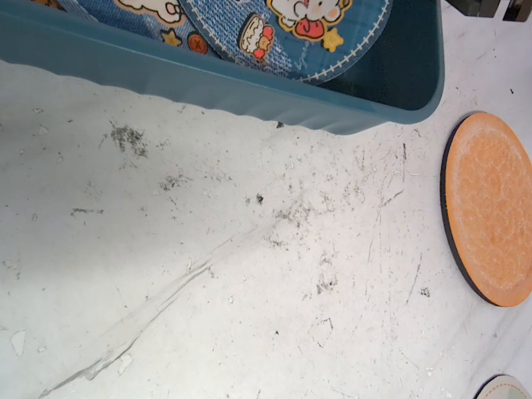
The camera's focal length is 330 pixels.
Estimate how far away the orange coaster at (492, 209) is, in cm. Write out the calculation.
Actual size ≈ 21.1 cm
Edges: (479, 112), (503, 306)
Size in pixels = √((503 − 479)² + (306 − 112)²) = 195 px
Depth = focal length × actual size / size in pixels = 330 × 21.1 / 195 = 35.7 cm
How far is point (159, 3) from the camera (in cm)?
20.1
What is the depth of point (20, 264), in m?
0.172
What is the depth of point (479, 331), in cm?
35.9
